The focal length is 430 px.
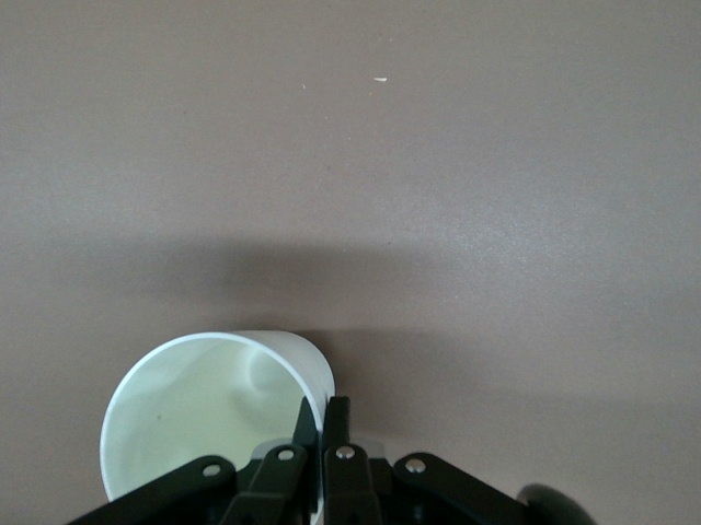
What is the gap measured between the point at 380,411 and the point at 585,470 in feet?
0.340

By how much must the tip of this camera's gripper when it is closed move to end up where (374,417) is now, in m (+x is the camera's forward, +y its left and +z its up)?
(0.050, -0.021, -0.018)

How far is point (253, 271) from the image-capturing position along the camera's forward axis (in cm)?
21.9

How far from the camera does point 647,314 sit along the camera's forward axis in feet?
0.662

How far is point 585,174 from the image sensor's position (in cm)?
20.4

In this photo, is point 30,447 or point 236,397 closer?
point 236,397

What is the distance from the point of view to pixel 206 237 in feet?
0.724

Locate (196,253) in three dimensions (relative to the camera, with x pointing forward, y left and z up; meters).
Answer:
(0.221, 0.082, 0.006)

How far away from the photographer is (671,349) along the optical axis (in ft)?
0.660

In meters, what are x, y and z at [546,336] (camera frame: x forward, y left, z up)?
(0.206, -0.094, -0.035)

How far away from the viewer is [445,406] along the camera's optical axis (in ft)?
0.692

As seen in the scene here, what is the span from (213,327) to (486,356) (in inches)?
5.52

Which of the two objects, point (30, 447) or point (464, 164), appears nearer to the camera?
point (464, 164)

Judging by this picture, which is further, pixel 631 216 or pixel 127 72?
pixel 127 72

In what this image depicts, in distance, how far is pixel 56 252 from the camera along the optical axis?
22.8 cm

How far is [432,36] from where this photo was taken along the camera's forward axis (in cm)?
20.9

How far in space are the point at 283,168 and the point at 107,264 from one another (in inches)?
4.25

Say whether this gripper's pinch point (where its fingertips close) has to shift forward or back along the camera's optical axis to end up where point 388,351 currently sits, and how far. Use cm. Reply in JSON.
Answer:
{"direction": "forward", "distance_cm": 4.9}

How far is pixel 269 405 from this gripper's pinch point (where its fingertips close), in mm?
60

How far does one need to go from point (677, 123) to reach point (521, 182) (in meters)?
0.077

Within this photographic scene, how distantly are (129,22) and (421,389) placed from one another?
0.805ft

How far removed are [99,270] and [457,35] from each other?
0.222 metres

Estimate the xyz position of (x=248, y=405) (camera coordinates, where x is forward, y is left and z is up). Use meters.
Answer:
(0.212, 0.053, -0.071)

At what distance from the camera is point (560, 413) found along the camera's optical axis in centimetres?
20.6

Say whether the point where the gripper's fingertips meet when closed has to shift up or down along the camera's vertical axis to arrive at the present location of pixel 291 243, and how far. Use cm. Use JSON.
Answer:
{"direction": "up", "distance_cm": 7.0}
